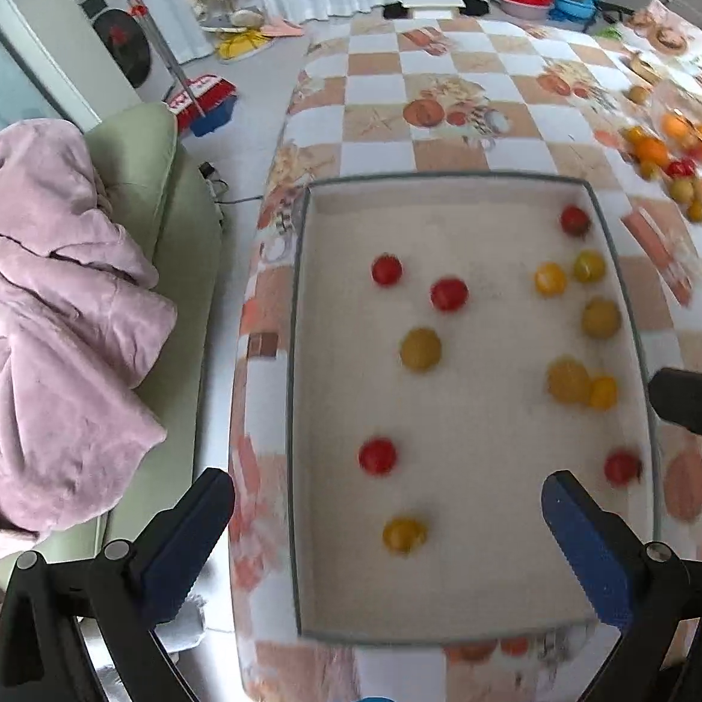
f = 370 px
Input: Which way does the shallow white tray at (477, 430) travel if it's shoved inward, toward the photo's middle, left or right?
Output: Left
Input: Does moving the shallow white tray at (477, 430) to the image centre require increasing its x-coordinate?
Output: No
